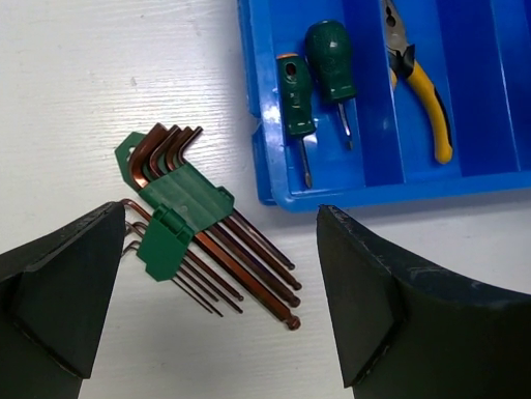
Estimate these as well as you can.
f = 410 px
Figure out the distance from the fingertips to the green holder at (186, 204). I need it in millimeters. Answer: about 148 millimeters
Am I to the right of the pliers, meaning I should slide left? True or false? Answer: false
For the slim screwdriver at (293, 69), what's the left/right correction for the gripper (millimeters)? Answer: 47 millimeters right
